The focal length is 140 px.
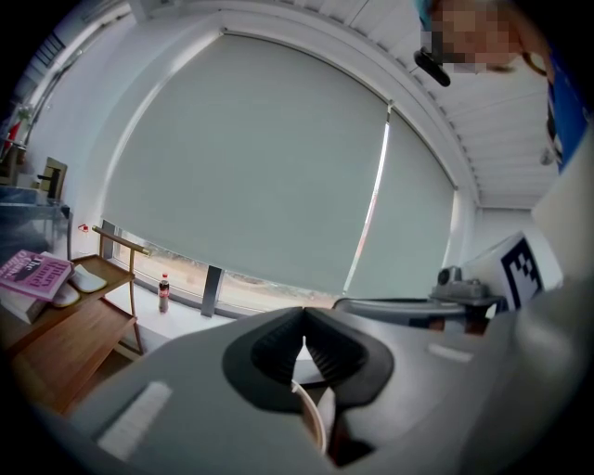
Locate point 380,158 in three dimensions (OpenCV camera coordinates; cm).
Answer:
(61.7, -61.6, 92.3)

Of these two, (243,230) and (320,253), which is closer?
(243,230)

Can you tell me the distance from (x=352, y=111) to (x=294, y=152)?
0.635 metres

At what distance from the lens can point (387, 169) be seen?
0.951 metres

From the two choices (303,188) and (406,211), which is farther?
(406,211)

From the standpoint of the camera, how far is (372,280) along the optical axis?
1001 mm

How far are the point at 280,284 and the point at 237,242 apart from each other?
339mm

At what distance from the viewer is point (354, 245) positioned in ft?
2.987

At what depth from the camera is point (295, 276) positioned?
80.7 cm

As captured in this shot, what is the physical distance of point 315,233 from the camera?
818 millimetres

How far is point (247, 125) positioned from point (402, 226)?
1355 mm

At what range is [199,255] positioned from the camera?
0.640 meters

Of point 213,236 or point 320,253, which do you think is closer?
point 213,236

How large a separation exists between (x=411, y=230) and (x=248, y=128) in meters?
1.499

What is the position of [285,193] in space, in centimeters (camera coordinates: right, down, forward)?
(-9.0, -24.0, 74.5)

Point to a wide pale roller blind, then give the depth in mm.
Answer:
[261,157], 687 mm

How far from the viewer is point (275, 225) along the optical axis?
74.5cm

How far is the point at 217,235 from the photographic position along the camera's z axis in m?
0.661
